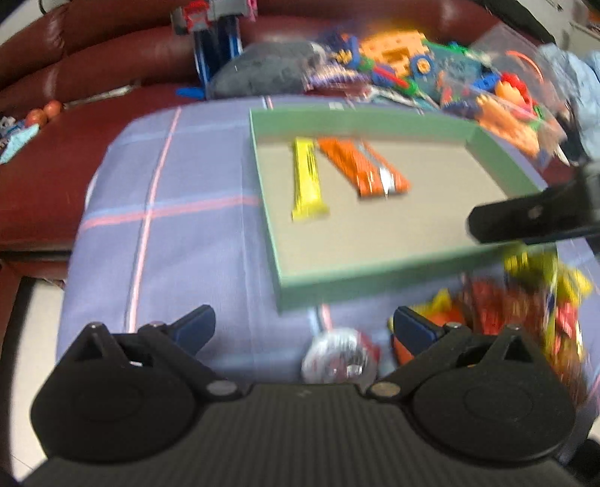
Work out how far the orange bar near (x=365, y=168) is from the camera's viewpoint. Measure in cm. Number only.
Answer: 31.0
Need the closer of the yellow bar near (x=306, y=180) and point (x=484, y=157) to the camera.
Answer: yellow bar near (x=306, y=180)
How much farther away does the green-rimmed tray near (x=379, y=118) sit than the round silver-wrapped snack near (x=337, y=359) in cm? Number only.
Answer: 18.7
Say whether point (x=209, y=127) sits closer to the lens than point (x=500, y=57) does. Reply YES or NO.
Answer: YES
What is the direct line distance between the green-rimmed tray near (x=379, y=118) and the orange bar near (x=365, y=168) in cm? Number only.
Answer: 11.2
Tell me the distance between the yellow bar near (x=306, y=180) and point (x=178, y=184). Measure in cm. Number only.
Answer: 15.3
